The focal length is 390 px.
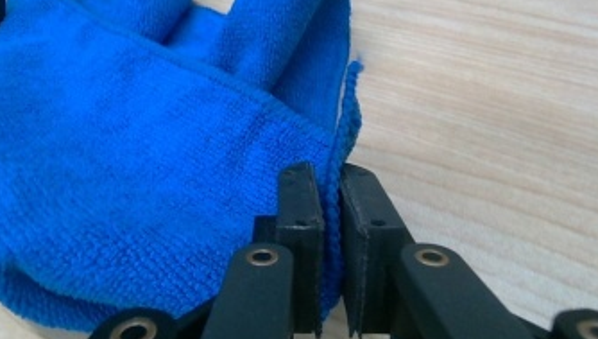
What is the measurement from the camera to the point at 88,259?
9.6cm

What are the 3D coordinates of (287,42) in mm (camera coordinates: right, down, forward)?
(-5, -51, 157)

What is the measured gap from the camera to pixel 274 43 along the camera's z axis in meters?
0.156

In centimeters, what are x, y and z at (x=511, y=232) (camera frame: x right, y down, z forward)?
(6.6, 1.9, 12.2)

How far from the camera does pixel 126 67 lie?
6.82 inches

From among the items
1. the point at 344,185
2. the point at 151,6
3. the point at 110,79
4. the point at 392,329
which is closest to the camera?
the point at 392,329

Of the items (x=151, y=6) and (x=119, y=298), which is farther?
(x=151, y=6)

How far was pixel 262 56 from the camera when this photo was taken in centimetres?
15.9

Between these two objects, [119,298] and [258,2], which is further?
[258,2]

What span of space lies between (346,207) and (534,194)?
7.6 cm

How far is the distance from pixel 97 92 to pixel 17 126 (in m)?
0.034

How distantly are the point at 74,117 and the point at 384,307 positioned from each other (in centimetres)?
14.9

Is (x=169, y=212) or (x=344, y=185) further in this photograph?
(x=169, y=212)

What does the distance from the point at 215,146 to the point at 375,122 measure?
0.063 metres

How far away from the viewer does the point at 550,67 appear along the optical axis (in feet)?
0.507

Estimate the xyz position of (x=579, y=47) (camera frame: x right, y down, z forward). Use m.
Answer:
(0.112, -0.049, 0.158)

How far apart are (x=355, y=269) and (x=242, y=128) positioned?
75 mm

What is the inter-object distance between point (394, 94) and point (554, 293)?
8.9 cm

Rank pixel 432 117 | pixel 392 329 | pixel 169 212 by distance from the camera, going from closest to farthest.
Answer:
pixel 392 329 → pixel 169 212 → pixel 432 117

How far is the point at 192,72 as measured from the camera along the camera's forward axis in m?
0.164

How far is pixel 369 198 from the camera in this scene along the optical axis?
3.40 inches

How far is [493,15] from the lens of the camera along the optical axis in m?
0.177

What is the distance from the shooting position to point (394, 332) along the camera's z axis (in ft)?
0.241
